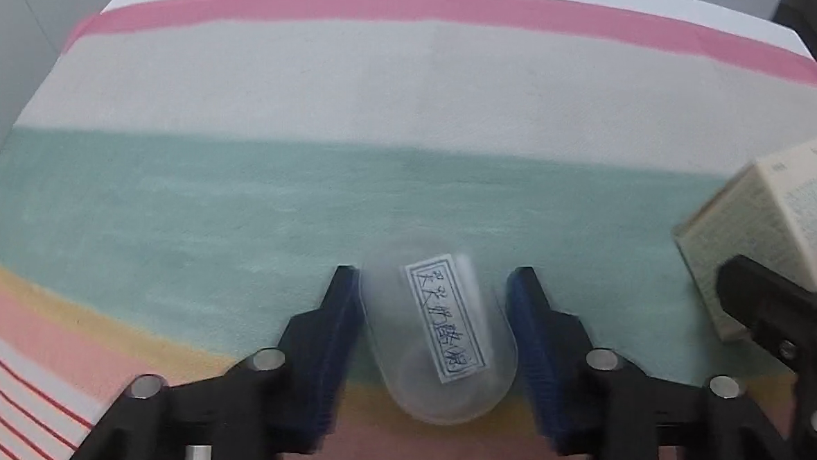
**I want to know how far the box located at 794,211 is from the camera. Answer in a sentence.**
The camera sees the box located at 794,211 at a depth of 8.5 centimetres.

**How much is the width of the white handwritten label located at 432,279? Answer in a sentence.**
The true width of the white handwritten label located at 432,279 is 1.2 centimetres.

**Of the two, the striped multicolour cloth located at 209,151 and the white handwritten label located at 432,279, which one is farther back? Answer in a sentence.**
As for the striped multicolour cloth located at 209,151 and the white handwritten label located at 432,279, the farther away is the striped multicolour cloth.

